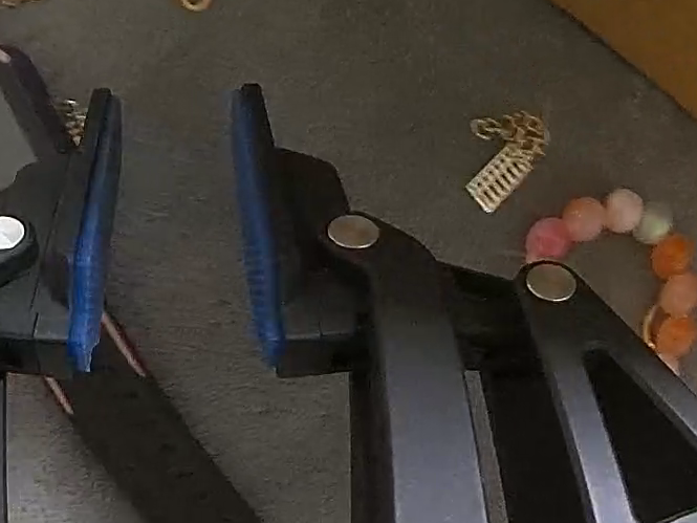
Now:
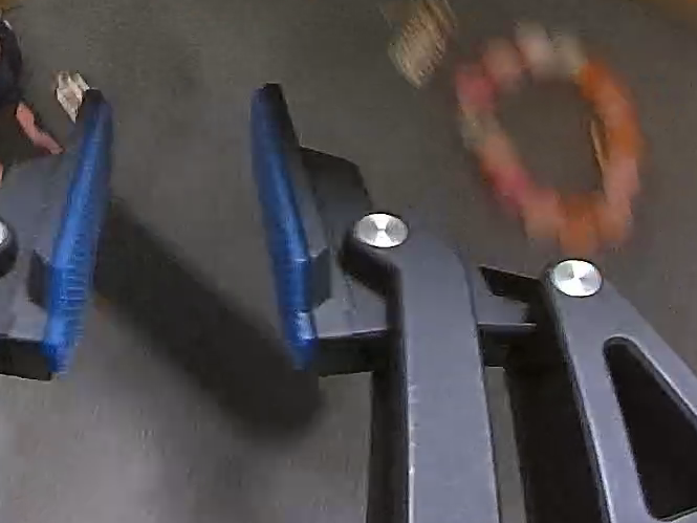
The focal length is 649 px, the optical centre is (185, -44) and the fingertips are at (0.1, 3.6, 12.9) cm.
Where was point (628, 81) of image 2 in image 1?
out of view
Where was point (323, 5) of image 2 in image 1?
[405, 92]
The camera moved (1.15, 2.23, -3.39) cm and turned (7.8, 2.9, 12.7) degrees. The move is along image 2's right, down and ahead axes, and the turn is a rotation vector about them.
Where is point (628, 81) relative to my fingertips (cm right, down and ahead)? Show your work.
In image 1: out of view, so can't triangulate
Depth by eye ≈ 12.5 cm
Right of the camera ≈ 10.5 cm
Down from the camera ≈ 3.0 cm
From the fingertips = (right, down, depth) - fingertips = (10.5, 3.0, 12.5) - (0.1, 3.6, 12.9) = (10.4, -0.6, -0.4) cm
Between the fingers? no
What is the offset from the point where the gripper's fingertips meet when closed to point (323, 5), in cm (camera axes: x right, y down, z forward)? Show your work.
In image 1: (405, 92)
Lens distortion: large, but it mostly cancels out here
Corrected for the turn = (405, 92) rotated by (-7.8, -2.9, -12.7) degrees = (410, 134)
Shift in y = 134 - 5 = 129 px
Pixels from centre = 134 - (-44) = 178 px
Depth = (focal length · move down - pixels from centre · move ahead) / shift = (649 · 2.23 - 178 · (-3.39)) / 129 = (1447.27 - (-603.42)) / 129 = 2050.69 / 129 = 15.9 cm
Right of the camera = (x - centre x) · depth / focal length = (323 - 185) · 15.9 / 649 = 3.4 cm
Down from the camera = (y - centre y) · depth / focal length = (5 - (-44)) · 15.9 / 649 = 1.2 cm
From the fingertips = (right, down, depth) - fingertips = (3.4, 1.2, 15.9) - (0.1, 3.6, 12.9) = (3.3, -2.4, 3.0) cm
Between the fingers? no
